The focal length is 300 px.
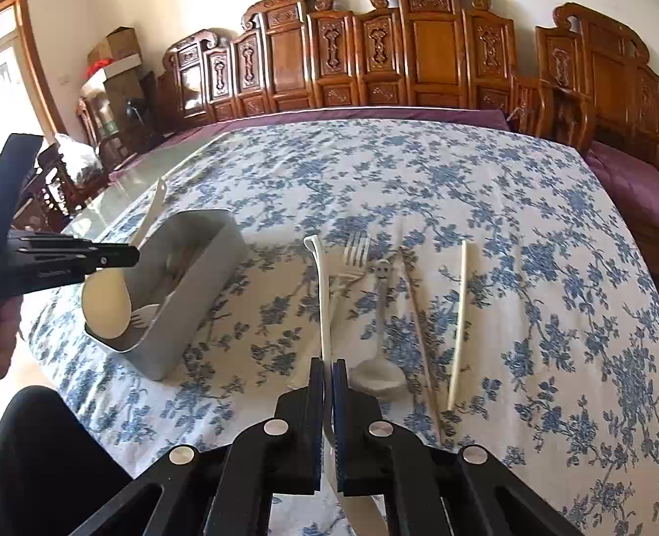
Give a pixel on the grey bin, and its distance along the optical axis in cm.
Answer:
(192, 297), 28.0 cm

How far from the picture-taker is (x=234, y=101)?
4.864ft

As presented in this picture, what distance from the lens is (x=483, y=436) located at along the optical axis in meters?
0.171

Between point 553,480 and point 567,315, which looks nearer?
point 553,480

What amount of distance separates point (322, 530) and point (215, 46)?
6.618 ft

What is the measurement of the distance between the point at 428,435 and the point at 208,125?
1910 millimetres

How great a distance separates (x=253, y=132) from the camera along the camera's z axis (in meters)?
0.775

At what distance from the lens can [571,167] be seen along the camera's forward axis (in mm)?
434

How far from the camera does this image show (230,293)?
1.055ft

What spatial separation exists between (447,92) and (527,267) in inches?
44.52

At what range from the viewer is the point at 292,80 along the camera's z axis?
130.6 cm

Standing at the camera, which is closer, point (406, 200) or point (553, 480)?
point (553, 480)

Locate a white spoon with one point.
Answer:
(324, 297)

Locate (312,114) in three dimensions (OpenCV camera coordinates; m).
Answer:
(-0.074, -0.696, 1.241)

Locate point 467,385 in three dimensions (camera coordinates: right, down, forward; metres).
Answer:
(0.108, 0.089, 0.204)

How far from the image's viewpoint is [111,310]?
20.6cm

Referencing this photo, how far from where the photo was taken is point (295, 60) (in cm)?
124.3

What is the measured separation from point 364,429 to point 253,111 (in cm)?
172.7

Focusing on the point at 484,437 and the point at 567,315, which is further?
the point at 567,315
